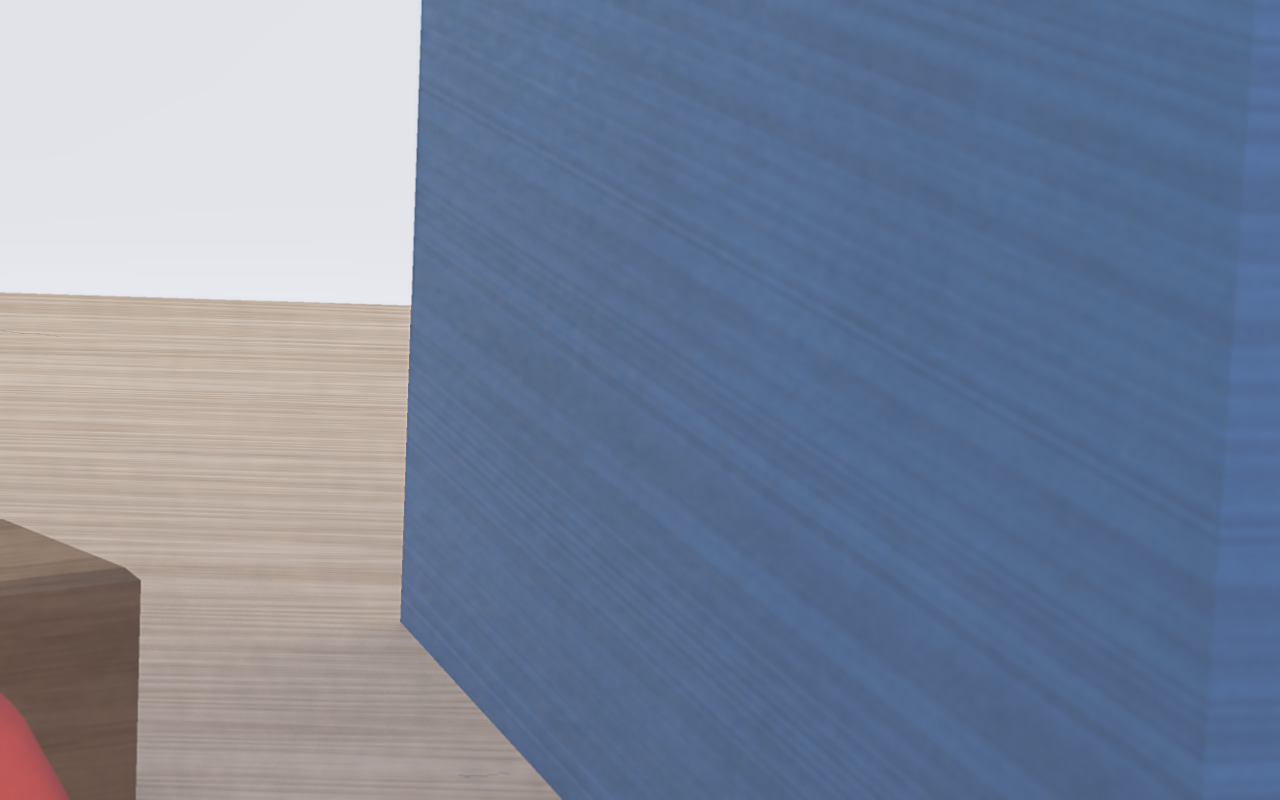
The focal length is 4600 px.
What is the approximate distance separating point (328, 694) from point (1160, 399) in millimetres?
260

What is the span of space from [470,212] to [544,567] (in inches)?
2.42

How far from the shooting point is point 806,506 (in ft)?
1.569

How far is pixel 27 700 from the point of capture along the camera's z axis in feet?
1.777

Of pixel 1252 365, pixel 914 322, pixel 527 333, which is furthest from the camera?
pixel 527 333

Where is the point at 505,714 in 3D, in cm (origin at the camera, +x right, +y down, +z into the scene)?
(-1.8, 4.1, 60.7)

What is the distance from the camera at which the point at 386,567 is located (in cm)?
70.4

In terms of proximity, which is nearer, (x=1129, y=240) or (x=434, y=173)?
(x=1129, y=240)

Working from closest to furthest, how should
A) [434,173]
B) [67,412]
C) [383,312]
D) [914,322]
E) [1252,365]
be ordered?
1. [1252,365]
2. [914,322]
3. [434,173]
4. [67,412]
5. [383,312]

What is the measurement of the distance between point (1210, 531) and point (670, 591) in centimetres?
16.2

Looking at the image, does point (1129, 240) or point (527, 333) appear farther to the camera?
point (527, 333)

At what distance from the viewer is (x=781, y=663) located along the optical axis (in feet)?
1.599

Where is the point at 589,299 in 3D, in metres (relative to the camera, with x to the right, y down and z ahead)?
(-0.006, -0.012, 0.563)

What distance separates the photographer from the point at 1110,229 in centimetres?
39.4

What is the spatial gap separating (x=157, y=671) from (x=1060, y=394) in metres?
0.254

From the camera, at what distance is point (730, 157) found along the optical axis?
19.85 inches

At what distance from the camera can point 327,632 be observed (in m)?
0.661

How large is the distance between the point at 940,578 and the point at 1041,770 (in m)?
0.032

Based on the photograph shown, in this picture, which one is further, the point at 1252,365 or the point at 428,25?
the point at 428,25

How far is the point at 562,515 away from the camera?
57.7 centimetres

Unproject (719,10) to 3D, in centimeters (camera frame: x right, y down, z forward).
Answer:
(0.9, -4.3, 50.8)

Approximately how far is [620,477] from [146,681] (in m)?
0.106

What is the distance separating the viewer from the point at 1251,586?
373 mm
